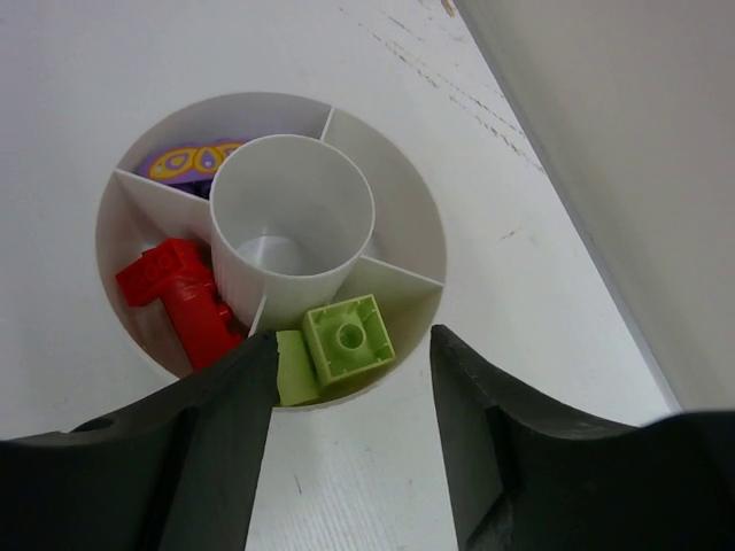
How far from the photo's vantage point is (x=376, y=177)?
0.24 m

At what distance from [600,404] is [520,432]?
29.9 centimetres

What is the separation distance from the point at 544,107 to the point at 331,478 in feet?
1.17

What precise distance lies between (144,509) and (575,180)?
1.354 ft

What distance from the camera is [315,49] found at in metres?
0.36

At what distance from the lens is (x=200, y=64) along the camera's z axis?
320mm

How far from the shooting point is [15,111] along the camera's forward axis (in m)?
0.27

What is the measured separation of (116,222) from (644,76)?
1.170ft

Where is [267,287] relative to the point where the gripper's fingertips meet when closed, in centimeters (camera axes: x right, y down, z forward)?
(-3.3, -1.6, 2.0)

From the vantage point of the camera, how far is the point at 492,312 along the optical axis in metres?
0.32

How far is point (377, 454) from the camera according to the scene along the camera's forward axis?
0.26 meters

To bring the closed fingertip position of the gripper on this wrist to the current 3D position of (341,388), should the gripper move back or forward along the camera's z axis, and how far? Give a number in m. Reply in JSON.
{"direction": "forward", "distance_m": 0.044}

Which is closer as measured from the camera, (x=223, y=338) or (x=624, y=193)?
(x=223, y=338)

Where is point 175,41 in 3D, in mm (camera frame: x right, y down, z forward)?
(-139, -170, 321)

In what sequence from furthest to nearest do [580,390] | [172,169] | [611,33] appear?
[611,33] > [580,390] > [172,169]

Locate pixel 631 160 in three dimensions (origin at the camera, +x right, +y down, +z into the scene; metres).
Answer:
(0.204, -0.093, 0.352)

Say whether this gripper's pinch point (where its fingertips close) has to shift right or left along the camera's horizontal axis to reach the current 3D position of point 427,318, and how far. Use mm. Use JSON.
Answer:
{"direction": "right", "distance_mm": 30}

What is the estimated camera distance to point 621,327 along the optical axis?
35.0 cm

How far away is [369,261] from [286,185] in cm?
5.1

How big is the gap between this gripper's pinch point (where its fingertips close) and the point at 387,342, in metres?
0.05

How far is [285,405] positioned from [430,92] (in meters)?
0.30

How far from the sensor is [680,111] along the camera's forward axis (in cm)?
31.1

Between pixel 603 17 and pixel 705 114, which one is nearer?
pixel 705 114

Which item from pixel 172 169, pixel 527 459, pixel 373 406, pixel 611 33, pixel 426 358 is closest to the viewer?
pixel 527 459

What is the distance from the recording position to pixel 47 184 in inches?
10.29

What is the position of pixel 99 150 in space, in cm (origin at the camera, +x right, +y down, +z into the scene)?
(-16.7, -7.9, 27.7)

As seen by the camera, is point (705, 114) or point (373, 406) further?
point (705, 114)
